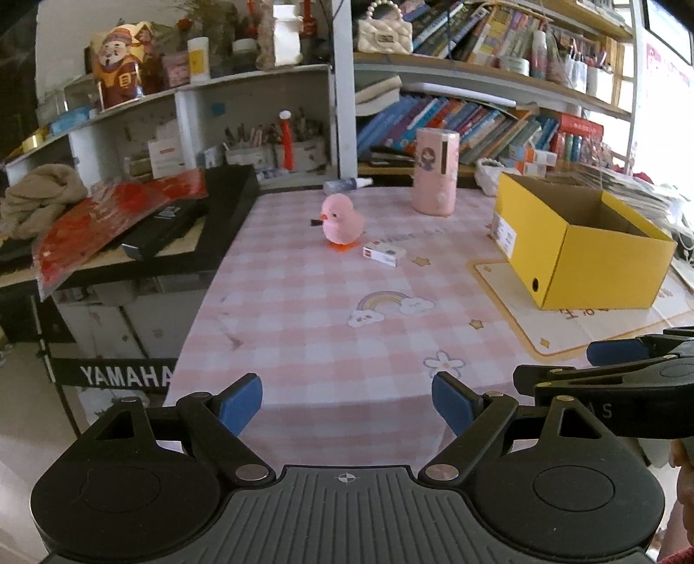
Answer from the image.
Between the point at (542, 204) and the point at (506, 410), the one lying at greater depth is the point at (542, 204).
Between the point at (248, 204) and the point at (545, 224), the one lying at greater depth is the point at (248, 204).
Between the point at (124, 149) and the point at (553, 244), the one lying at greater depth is the point at (124, 149).
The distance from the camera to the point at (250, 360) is 30.7 cm.
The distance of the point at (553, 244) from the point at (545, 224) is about 3.2 cm.
